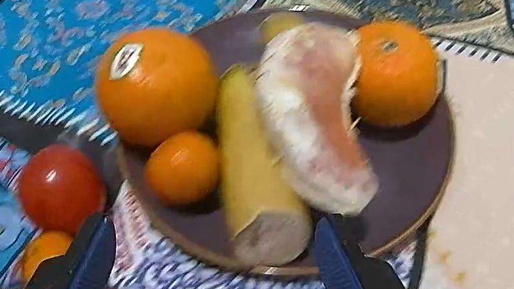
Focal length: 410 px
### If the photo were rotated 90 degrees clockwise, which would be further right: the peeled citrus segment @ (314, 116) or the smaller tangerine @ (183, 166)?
The peeled citrus segment

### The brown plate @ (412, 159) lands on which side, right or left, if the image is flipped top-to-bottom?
Right

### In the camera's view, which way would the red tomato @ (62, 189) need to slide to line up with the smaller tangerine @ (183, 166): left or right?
Right

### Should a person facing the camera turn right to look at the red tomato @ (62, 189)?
Yes

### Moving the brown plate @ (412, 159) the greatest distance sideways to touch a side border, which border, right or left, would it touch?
Left

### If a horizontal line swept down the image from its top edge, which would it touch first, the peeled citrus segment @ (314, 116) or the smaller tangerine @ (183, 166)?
The peeled citrus segment

